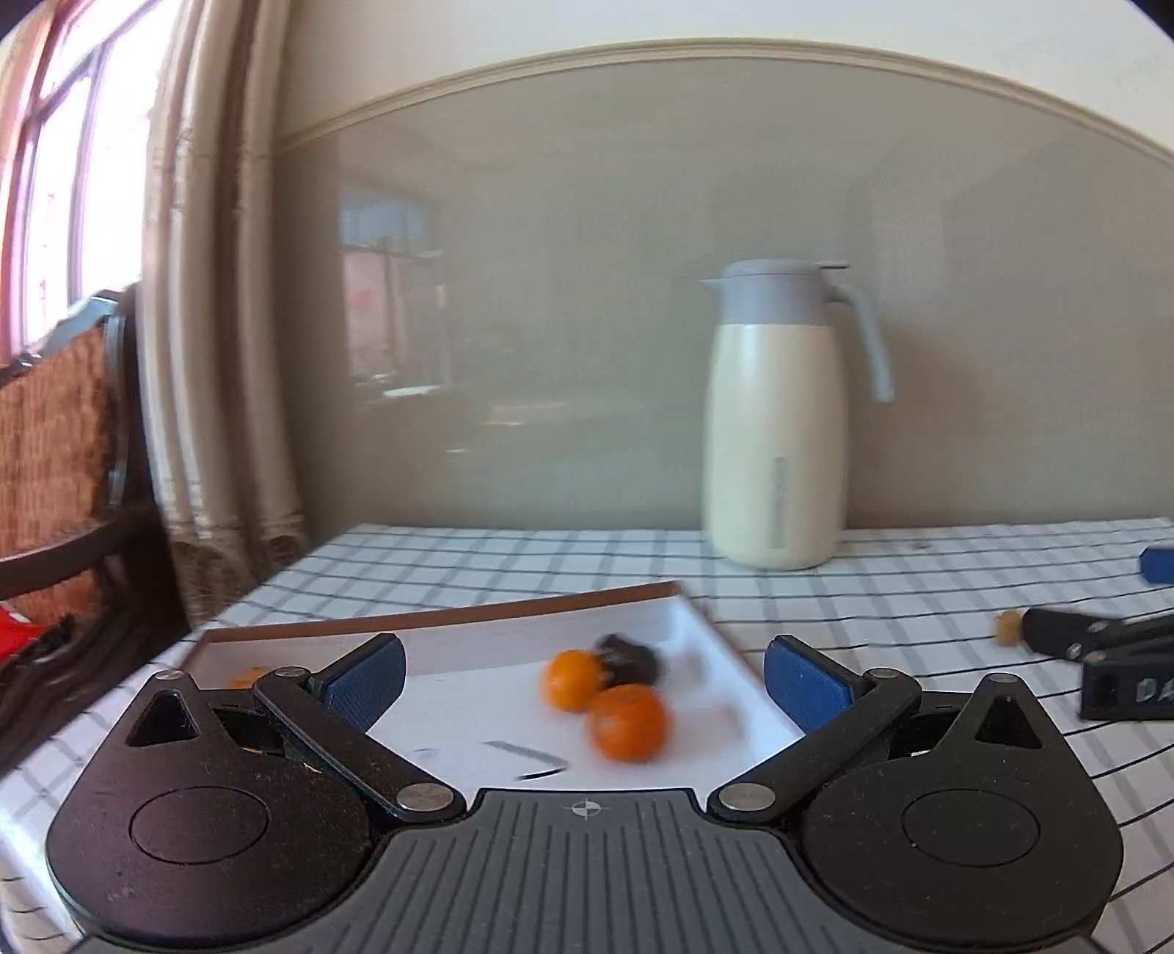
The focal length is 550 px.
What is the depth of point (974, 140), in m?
0.42
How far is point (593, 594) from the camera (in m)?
0.36
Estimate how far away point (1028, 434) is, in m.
0.51
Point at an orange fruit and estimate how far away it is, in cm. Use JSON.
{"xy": [629, 717], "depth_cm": 25.6}
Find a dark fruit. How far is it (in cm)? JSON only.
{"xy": [629, 664], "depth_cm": 31.0}
